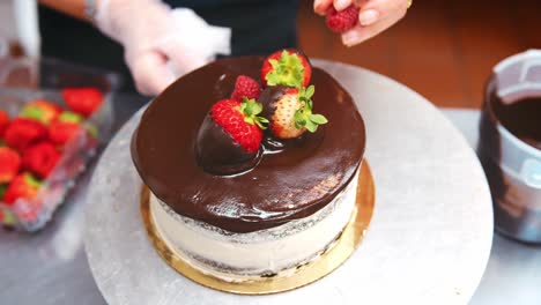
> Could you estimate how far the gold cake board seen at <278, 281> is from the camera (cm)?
68
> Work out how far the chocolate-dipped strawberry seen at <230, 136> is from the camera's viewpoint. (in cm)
63
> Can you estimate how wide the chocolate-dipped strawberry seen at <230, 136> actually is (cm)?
4
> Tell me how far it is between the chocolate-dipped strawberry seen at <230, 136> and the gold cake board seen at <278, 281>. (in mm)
115
